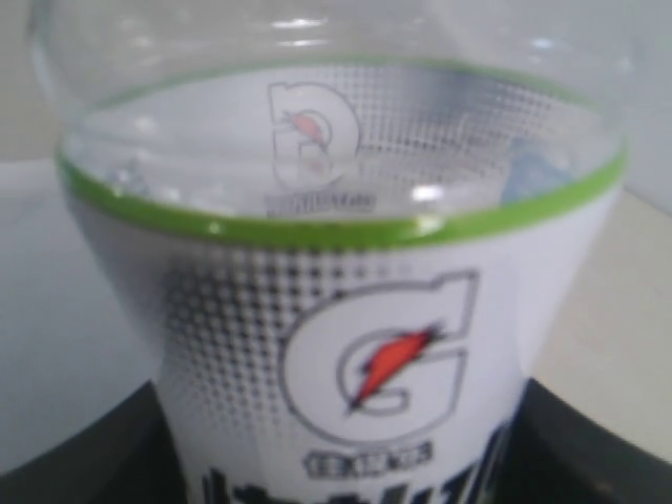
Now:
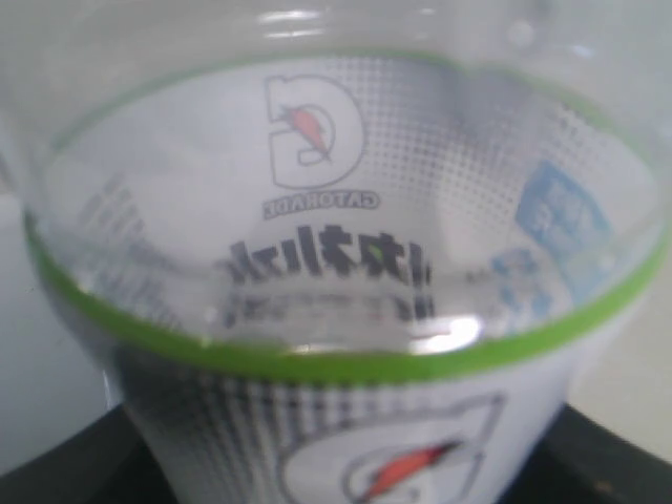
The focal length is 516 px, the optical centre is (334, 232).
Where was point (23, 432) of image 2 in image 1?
[79, 401]
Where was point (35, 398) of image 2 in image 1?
[92, 369]
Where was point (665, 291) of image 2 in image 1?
out of view
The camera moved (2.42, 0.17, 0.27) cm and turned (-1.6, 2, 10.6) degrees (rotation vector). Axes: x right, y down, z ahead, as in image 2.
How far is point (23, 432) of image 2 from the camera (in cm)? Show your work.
In image 1: (79, 401)
Lens distortion: small
Corrected for the turn = (79, 401) rotated by (1.6, -2, -10.6) degrees = (94, 434)
Parallax in x = 94 - 23 = 71 px
Pixels from centre = 94 - 334 = -240 px
Depth = (focal length * move right - pixels from centre * move ahead) / parallax = (516 * 2.42 - (-240) * 0.27) / 71 = (1248.72 - (-64.8)) / 71 = 1313.52 / 71 = 18.5 cm
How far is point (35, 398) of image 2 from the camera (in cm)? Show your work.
In image 1: (92, 369)
Lens distortion: small
Corrected for the turn = (92, 369) rotated by (1.6, -2, -10.6) degrees = (100, 400)
Parallax in x = 100 - 35 = 65 px
Pixels from centre = 100 - 334 = -234 px
Depth = (focal length * move right - pixels from centre * move ahead) / parallax = (516 * 2.42 - (-234) * 0.27) / 65 = (1248.72 - (-63.18)) / 65 = 1311.9 / 65 = 20.2 cm
